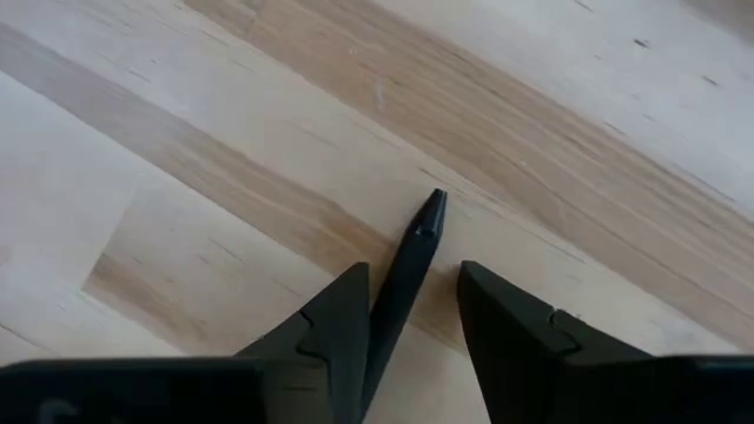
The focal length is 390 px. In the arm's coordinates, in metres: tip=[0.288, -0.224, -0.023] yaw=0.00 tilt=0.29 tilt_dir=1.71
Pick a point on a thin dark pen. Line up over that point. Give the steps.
Thin dark pen: at (423, 236)
Spot straight below the gripper: (419, 278)
Error right in the image ≈ 0.000 m
Error up in the image ≈ 0.014 m
Image right, in the arm's axes = (cos(yaw), sin(yaw)) = (cos(0.00), sin(0.00)) = (1.000, 0.000)
Image up, in the arm's axes = (-sin(yaw), cos(yaw)) = (0.000, 1.000)
Move = error right * image right + error up * image up = 0.000 * (1.000, 0.000) + 0.014 * (0.000, 1.000) = (0.000, 0.014) m
Goal = tip + move = (0.288, -0.224) + (0.000, 0.014) = (0.288, -0.210) m
Distance to move = sqrt(0.000^2 + 0.014^2) = 0.014 m
Lined up already (within 0.02 m)? 0.014 < 0.02, so yes
